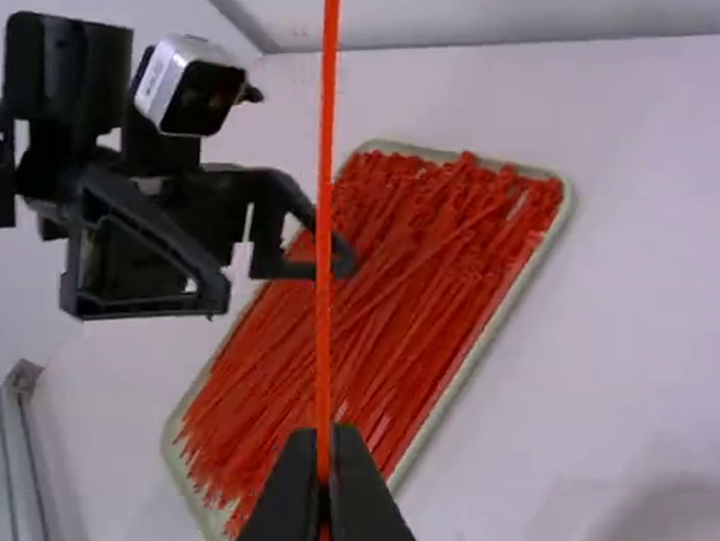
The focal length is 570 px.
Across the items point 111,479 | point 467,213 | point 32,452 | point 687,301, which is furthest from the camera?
point 32,452

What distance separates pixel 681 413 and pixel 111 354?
652 mm

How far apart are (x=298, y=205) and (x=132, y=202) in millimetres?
105

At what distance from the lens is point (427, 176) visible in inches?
19.43

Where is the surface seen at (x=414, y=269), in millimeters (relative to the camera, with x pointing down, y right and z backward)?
(-1, 41, -432)

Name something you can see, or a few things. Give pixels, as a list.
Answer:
- strip (326, 187)

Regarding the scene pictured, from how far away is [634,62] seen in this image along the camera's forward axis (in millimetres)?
428

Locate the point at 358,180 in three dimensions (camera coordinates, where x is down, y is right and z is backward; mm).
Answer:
(-89, -2, -555)

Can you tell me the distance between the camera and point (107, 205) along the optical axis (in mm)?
232

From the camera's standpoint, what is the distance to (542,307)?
37.4 centimetres

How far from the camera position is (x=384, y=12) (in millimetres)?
642

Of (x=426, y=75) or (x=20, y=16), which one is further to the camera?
(x=426, y=75)

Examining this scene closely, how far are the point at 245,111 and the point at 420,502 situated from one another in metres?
0.668

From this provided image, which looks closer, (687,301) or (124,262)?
(124,262)

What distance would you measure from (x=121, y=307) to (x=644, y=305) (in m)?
0.283

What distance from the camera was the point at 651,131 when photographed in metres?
0.389

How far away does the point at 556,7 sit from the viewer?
48.5 cm

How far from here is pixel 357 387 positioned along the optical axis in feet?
1.369
